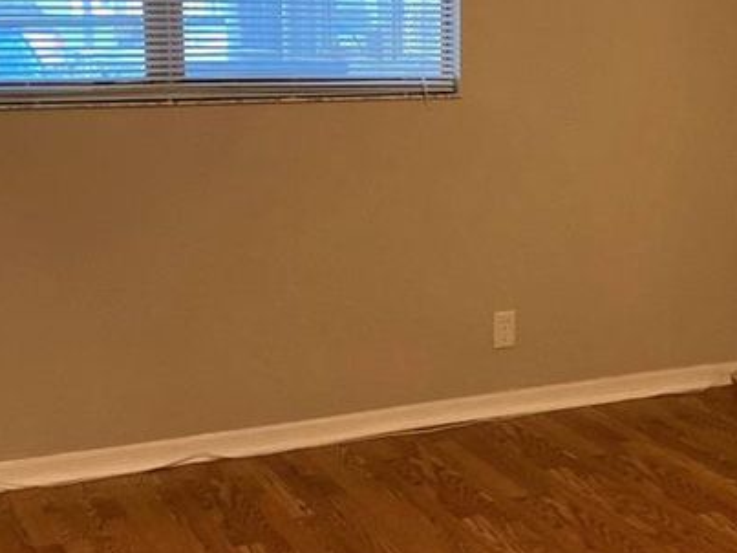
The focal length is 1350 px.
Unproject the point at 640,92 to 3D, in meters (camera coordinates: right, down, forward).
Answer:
(0.89, -0.60, 4.33)

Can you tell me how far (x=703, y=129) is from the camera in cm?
444

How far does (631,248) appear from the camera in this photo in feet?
14.5

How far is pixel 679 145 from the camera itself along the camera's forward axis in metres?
4.43

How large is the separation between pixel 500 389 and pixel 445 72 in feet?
3.37

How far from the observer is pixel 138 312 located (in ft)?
12.8

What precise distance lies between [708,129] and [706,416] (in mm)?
969

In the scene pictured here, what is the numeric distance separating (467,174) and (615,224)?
57cm

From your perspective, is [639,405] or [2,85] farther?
[639,405]

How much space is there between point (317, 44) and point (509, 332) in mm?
1095

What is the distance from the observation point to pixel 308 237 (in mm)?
4042

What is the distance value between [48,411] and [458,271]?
1.26 meters

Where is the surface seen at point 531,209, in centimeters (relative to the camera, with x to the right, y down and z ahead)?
(52, -21, 427)

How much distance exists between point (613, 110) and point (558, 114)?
7.9 inches

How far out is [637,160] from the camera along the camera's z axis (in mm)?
4376

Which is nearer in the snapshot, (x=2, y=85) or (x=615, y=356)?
(x=2, y=85)

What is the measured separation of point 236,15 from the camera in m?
3.88

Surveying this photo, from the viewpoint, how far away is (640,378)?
4.52 metres

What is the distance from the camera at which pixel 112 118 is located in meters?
3.79

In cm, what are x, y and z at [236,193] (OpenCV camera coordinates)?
(-37, -24, 395)
